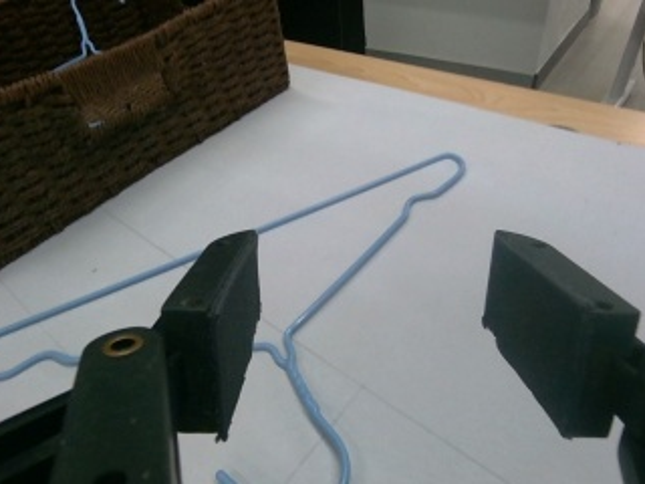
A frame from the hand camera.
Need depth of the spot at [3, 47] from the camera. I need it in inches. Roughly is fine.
~19 in

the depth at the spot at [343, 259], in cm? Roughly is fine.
~31 cm

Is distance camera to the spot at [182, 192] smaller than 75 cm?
Yes

